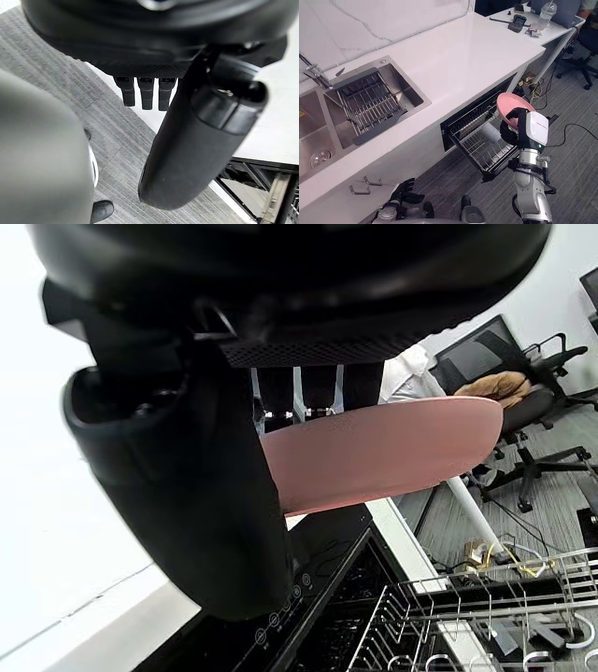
Could you estimate how far the plate at (391, 449) is from the camera (centimetres)? No need to be exact. Number only.
Answer:
9
Could you estimate how far pixel (160, 549) is from the camera (centimetres)? No need to be exact. Number only.
Answer:
6
Could you estimate how far pixel (288, 546) is from the camera (centimetres)? No need to be exact. Number only.
Answer:
9
Could you estimate how far pixel (231, 504) is from the camera (centimetres)? No need to be exact. Number only.
Answer:
6
Could you estimate how far pixel (379, 517) is from the camera (centimetres)? No need to be exact. Number only.
Answer:
60
Could you estimate how far pixel (233, 334) is from the camera (centimetres)? No need to be exact. Number only.
Answer:
6
Is pixel (409, 264) in excess of 5.7 centimetres from the lens? Yes or no?
Answer:
No
Pixel (288, 546) to the plate at (391, 449), how far (centimetres)? No need to be exact. Number only.
Answer:
5
